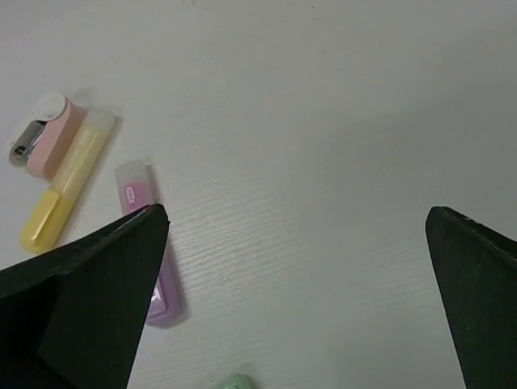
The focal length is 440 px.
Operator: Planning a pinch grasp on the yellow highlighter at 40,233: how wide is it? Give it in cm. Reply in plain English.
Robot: The physical width of the yellow highlighter at 40,233 comes out to 2.2 centimetres.
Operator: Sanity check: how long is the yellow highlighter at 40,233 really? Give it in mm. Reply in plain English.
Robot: The maximum extent of the yellow highlighter at 40,233 is roughly 115 millimetres.
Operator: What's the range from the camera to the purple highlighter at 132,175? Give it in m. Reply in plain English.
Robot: Measured from the camera, the purple highlighter at 132,175 is 0.319 metres away.
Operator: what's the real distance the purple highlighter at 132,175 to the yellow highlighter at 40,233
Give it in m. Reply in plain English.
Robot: Between the purple highlighter at 132,175 and the yellow highlighter at 40,233, the distance is 0.075 metres.
